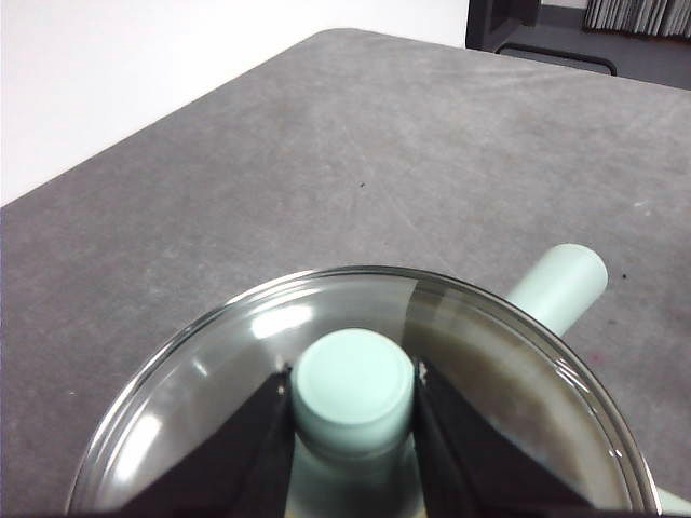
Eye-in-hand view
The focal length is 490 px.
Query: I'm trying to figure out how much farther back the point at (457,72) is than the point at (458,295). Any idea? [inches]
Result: 18.9 in.
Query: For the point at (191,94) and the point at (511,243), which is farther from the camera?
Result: The point at (191,94).
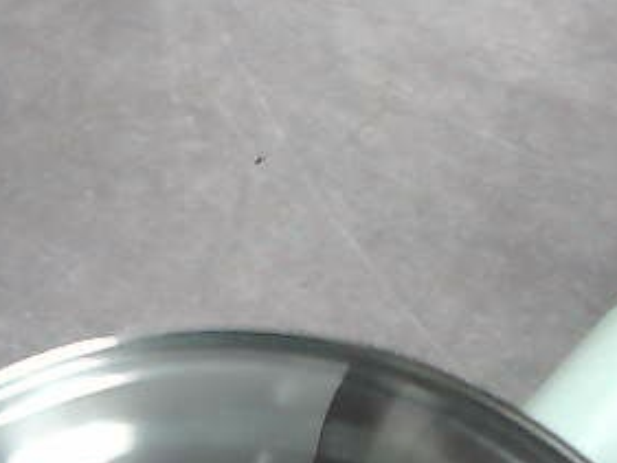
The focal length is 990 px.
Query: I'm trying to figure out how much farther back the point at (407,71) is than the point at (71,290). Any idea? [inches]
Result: 5.5 in.
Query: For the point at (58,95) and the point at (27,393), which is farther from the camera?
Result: The point at (58,95).
